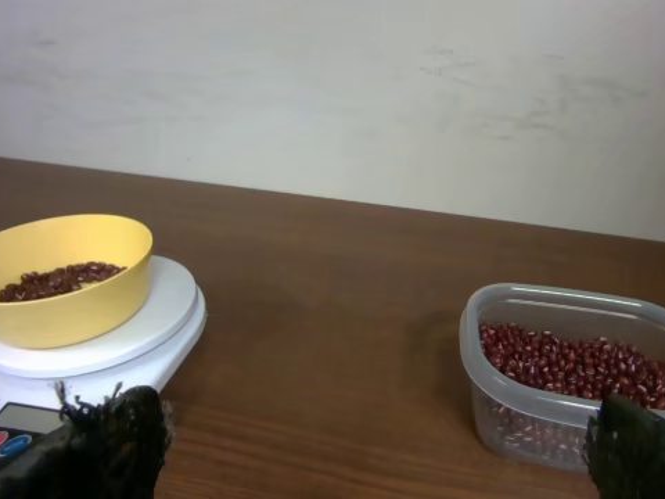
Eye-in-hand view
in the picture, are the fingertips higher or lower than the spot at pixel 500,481 The fingertips are higher in the picture.
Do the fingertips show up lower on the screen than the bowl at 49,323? Yes.
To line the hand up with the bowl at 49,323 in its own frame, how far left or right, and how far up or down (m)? It's 0.201 m left and 0.081 m down.
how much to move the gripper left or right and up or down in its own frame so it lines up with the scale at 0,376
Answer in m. It's 0.245 m left and 0.121 m down.
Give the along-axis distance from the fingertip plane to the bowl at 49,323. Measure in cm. It's 15.2 cm.
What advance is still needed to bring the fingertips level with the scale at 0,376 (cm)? About 15.1 cm, forward only.
